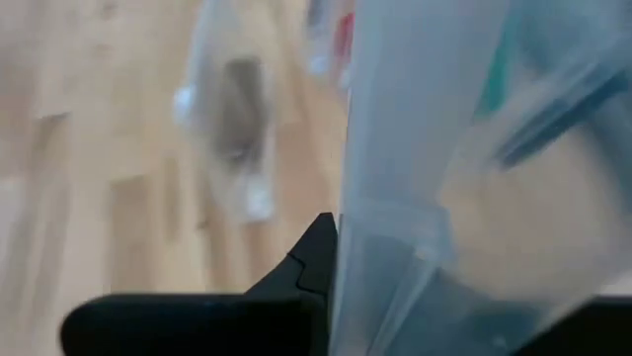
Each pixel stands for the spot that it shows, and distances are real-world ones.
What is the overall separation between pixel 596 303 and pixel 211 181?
1.129ft

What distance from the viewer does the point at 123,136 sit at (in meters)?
0.366

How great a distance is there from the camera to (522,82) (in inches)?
13.65

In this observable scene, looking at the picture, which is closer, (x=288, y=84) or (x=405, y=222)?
(x=405, y=222)

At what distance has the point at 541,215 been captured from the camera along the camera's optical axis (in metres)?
0.331

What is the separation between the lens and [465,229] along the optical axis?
318 millimetres

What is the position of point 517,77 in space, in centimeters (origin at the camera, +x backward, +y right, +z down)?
(-34.5, 21.8, -10.8)

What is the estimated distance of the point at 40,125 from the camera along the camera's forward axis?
14.53 inches

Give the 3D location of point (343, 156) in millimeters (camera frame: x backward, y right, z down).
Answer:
(-365, 31, -24)

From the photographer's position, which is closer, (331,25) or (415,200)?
(415,200)

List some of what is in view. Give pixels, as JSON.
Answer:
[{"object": "box", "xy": [395, 246]}]

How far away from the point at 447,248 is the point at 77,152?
0.408 meters

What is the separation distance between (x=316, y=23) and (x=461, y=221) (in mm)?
320

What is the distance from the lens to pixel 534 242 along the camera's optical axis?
318mm

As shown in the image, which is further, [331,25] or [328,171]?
[331,25]

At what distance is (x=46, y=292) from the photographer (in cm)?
29.5

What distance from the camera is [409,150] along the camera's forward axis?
30.6 cm

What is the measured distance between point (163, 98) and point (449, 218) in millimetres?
353
